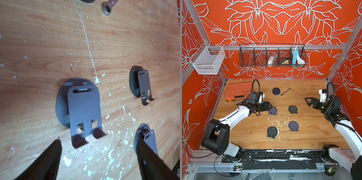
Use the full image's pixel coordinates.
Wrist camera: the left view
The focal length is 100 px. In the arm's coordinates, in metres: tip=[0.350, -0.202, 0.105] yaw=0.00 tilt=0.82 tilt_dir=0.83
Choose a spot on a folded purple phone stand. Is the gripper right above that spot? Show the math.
Folded purple phone stand: pixel (83, 109)
Where the gripper would land: (72, 127)
Gap right in the image ≈ 0.019 m
Gap up in the image ≈ 0.024 m
Image right, in the arm's axes = (cos(yaw), sin(yaw)) = (cos(0.00), sin(0.00)) = (1.000, 0.000)
Image up, in the arm's axes = (-sin(yaw), cos(yaw)) = (0.000, 1.000)
Move = gap right * image right + gap up * image up = 0.019 * (1.000, 0.000) + 0.024 * (0.000, 1.000) = (0.019, 0.024) m
Target = tip + move = (0.350, -0.202) + (0.019, 0.024) = (0.369, -0.178) m
Length of the move = sqrt(0.019^2 + 0.024^2) = 0.031 m
Lined up (within 0.02 m)? 0.031 >= 0.02, so no
